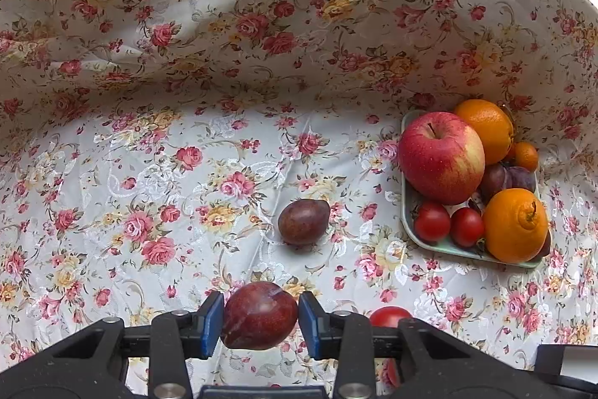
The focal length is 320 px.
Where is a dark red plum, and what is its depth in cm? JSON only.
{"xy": [259, 316], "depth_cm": 13.1}
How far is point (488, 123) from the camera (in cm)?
21.7
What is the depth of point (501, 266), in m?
0.242
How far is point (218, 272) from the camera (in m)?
0.243
